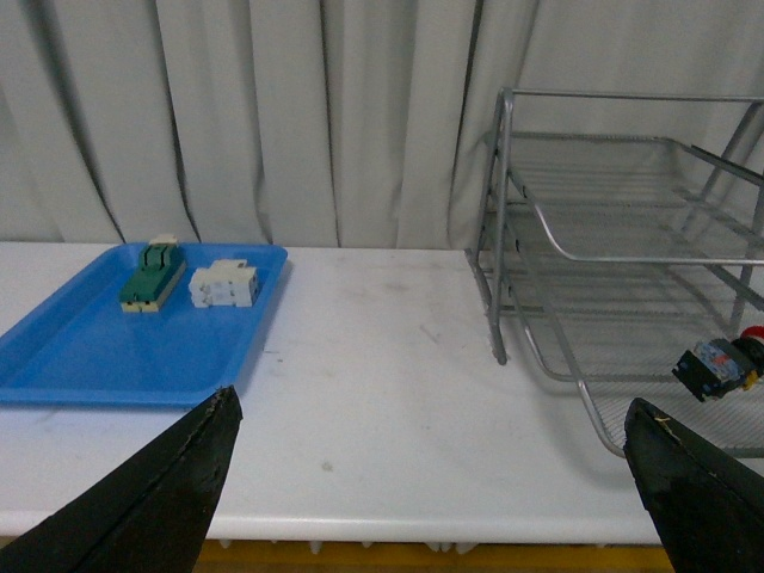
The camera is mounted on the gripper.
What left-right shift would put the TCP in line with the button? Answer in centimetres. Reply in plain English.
22.2 cm to the right, approximately.
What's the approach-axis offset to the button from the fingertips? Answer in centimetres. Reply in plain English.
18.0 cm in the pointing direction.
